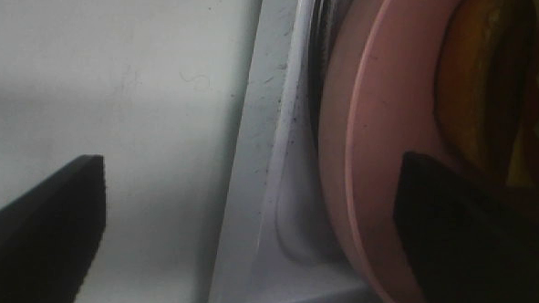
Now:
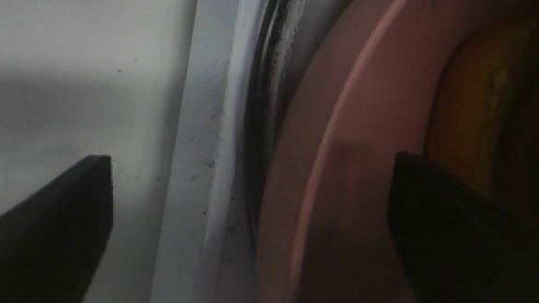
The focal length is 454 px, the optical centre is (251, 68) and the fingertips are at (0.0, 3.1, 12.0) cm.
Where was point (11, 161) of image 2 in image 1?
[139, 67]
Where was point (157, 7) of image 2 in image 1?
out of view
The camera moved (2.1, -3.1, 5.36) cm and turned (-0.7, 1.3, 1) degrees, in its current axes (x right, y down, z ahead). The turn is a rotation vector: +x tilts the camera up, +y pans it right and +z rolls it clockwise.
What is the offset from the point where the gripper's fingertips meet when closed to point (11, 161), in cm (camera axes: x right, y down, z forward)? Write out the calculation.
Match in image 1: (139, 67)
Lens distortion: small
Corrected for the turn = (139, 67) rotated by (0.7, -1.3, -1) degrees = (128, 63)
Shift in x = 128 - 11 = 117 px
Pixels from centre = 128 - 251 = -123 px
Depth = (focal length · move right - pixels from centre · move ahead) / shift = (454 · 2.1 - (-123) · 5.36) / 117 = (953.4 - (-659.28)) / 117 = 1612.68 / 117 = 13.8 cm
Right of the camera = (x - centre x) · depth / focal length = (11 - 251) · 13.8 / 454 = -7.3 cm
Down from the camera = (y - centre y) · depth / focal length = (161 - 68) · 13.8 / 454 = 2.8 cm
Offset = (right, down, depth) - fingertips = (-7.3, 2.8, 13.8) - (0.0, 3.1, 12.0) = (-7.3, -0.3, 1.8) cm
Would the fingertips close on that exact spot? no
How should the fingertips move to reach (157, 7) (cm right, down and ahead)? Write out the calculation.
Match in image 1: out of view, so can't triangulate
Depth ≈ 16.4 cm
Right of the camera = (x - centre x) · depth / focal length = (157 - 251) · 16.4 / 454 = -3.4 cm
Down from the camera = (y - centre y) · depth / focal length = (7 - 68) · 16.4 / 454 = -2.2 cm
Offset = (right, down, depth) - fingertips = (-3.4, -2.2, 16.4) - (0.0, 3.1, 12.0) = (-3.4, -5.3, 4.4) cm
Would the fingertips close on that exact spot? no
